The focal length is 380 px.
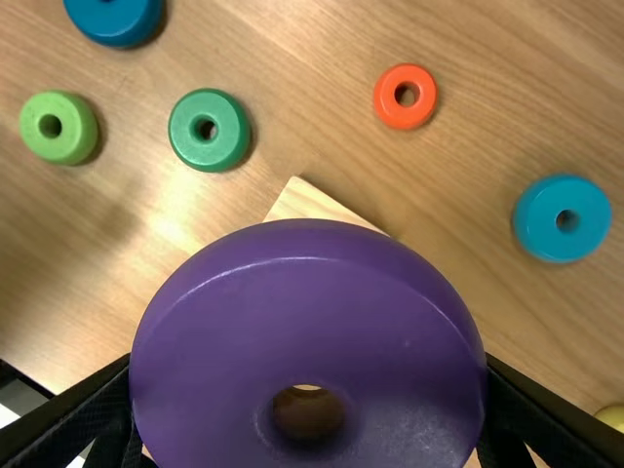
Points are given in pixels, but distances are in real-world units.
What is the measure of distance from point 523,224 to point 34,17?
38.6cm

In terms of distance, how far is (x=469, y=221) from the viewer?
0.282m

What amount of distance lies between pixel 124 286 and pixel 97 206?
0.067 metres

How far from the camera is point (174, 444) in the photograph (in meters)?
0.081

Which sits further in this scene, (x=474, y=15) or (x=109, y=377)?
(x=474, y=15)

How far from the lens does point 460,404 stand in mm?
67

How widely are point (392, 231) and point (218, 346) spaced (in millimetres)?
230

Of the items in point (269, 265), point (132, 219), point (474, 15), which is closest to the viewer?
point (269, 265)

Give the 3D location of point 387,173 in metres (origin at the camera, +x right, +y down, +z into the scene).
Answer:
(0.060, -0.046, 0.280)

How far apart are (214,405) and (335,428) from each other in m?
0.027

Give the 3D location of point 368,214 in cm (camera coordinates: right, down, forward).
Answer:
(4.7, -1.6, 28.5)

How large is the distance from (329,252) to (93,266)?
0.962 ft

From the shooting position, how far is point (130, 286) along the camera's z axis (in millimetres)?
304

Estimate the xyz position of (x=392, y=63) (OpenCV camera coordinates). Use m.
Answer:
(0.062, -0.123, 0.268)

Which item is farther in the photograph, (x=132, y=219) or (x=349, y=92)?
(x=132, y=219)

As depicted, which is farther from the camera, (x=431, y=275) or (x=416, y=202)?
(x=416, y=202)

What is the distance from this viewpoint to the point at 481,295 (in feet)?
0.951

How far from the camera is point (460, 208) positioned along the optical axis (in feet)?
0.922

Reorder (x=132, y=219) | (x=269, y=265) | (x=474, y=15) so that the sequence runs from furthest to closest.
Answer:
(x=132, y=219) → (x=474, y=15) → (x=269, y=265)

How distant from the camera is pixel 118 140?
0.943ft

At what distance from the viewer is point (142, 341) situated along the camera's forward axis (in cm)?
7.4

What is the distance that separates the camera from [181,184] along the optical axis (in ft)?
0.950
